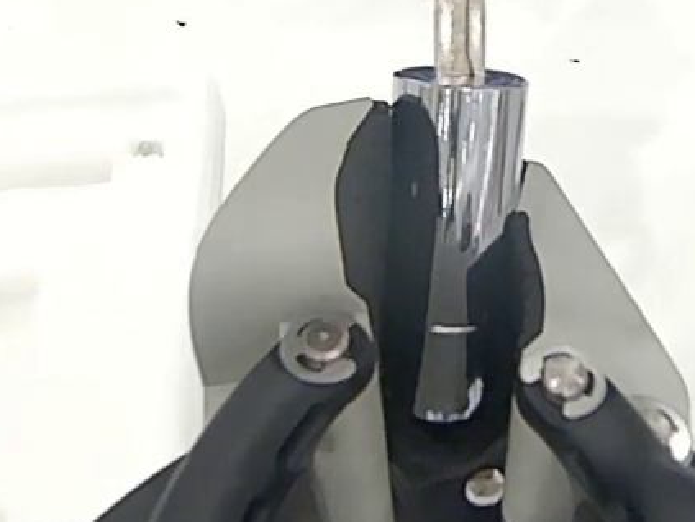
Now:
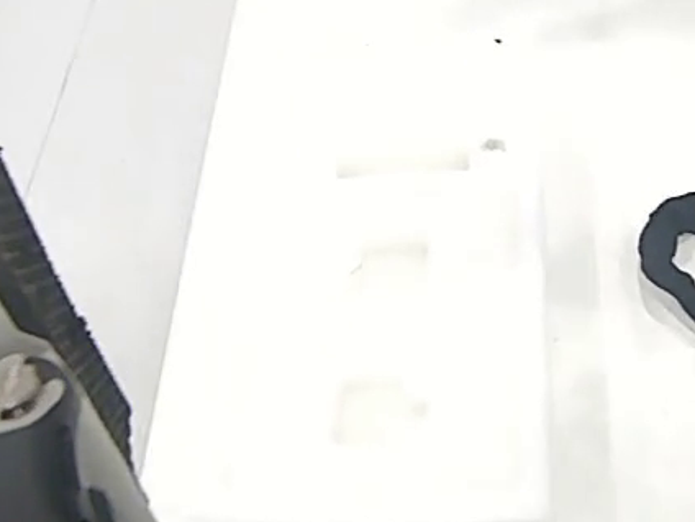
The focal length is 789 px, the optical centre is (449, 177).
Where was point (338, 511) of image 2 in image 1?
out of view
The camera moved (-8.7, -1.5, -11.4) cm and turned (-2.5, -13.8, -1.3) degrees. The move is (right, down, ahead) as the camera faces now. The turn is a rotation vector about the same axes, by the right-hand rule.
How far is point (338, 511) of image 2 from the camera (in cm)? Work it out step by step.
Match in image 1: out of view, so can't triangulate
Depth by eye ≈ 41.7 cm
